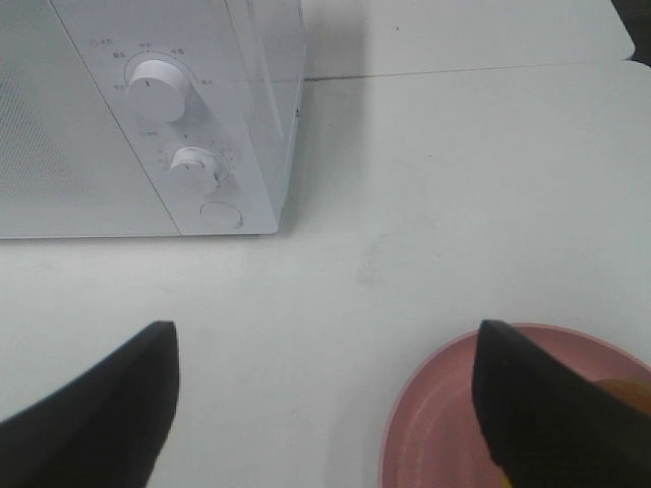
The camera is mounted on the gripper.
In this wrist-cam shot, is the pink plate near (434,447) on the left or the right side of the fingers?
right
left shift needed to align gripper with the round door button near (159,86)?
yes
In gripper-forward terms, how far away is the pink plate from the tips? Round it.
around 17 cm
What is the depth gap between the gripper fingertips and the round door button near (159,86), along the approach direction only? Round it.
around 23 cm
